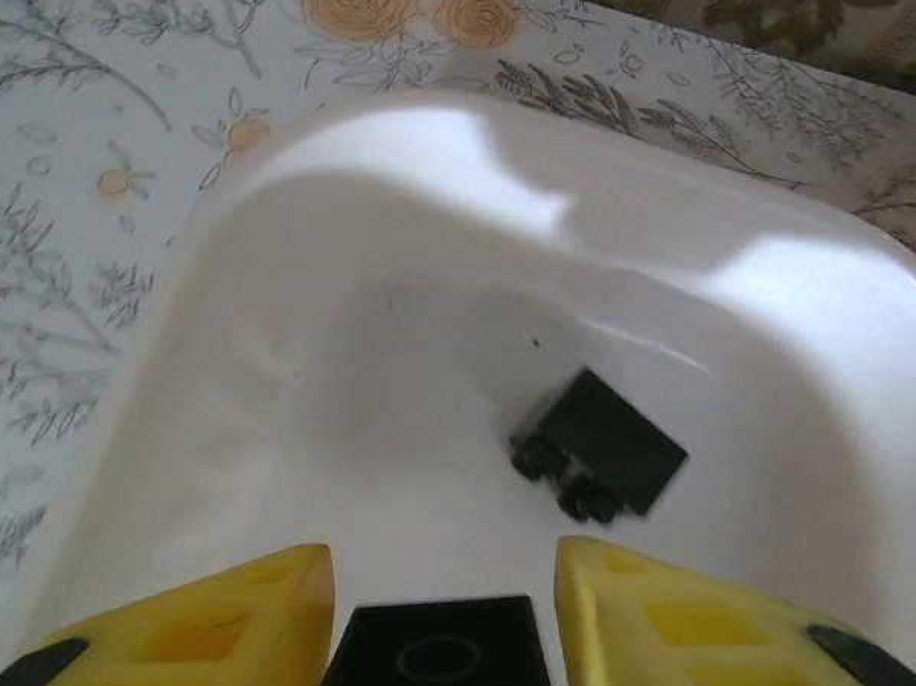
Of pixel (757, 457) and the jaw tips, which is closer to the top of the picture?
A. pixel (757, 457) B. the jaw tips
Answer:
A
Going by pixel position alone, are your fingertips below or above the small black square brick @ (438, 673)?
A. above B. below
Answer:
A
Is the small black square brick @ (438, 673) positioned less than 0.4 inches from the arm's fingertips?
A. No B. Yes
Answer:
A
